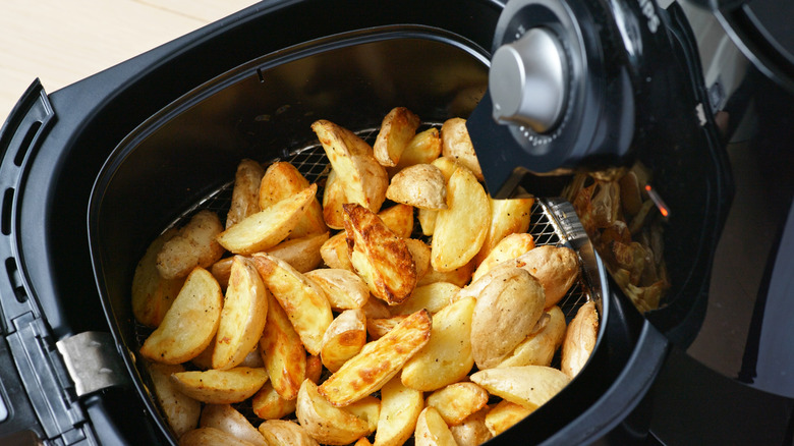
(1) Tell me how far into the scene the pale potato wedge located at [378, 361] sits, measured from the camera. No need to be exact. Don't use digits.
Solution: Nineteen inches.
